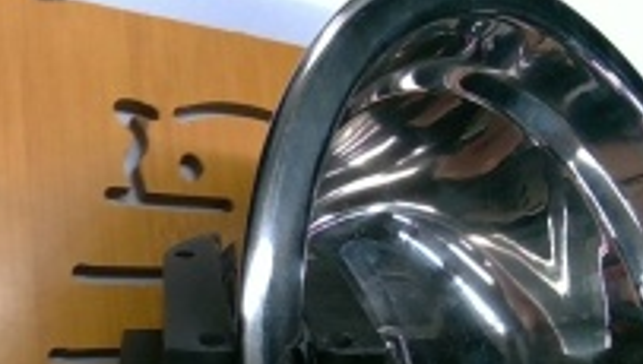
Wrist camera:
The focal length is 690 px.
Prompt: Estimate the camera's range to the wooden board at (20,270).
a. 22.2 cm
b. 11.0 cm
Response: b. 11.0 cm

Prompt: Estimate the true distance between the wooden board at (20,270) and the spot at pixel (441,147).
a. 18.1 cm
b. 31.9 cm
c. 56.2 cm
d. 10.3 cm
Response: d. 10.3 cm

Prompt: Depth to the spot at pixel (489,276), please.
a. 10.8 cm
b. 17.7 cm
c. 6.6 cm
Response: b. 17.7 cm

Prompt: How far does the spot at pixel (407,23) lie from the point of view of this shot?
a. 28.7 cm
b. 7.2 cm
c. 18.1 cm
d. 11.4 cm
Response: d. 11.4 cm

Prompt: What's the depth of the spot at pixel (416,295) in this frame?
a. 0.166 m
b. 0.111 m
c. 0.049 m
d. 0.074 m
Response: a. 0.166 m

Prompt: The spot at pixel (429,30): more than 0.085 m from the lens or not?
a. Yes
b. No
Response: a. Yes

